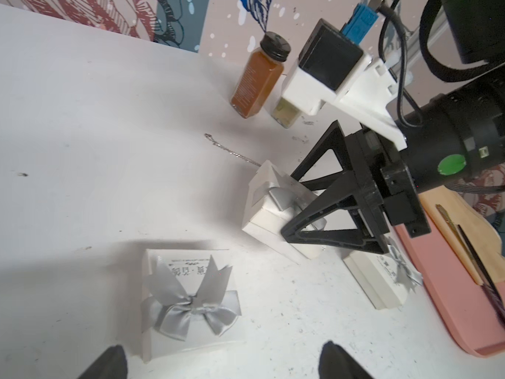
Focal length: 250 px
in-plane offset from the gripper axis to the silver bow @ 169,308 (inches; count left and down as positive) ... (+1.5, +1.8)
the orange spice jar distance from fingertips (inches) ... 14.0
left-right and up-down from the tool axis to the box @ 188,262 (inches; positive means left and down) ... (+1.1, +1.4)
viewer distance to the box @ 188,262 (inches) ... 8.1
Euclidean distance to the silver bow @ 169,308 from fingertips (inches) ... 3.6
